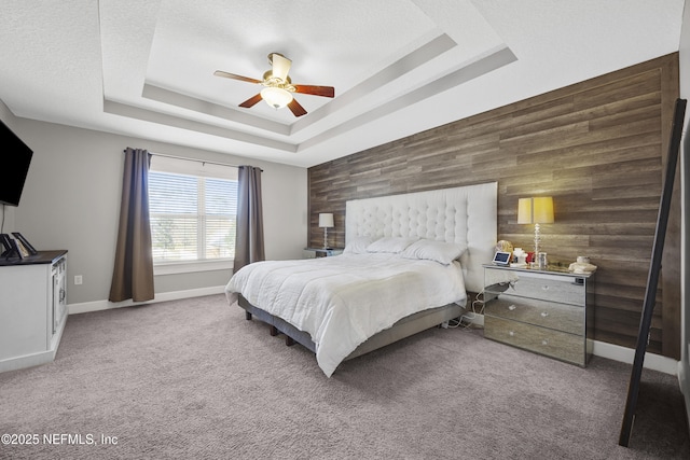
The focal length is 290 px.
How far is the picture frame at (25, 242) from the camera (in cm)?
284.0
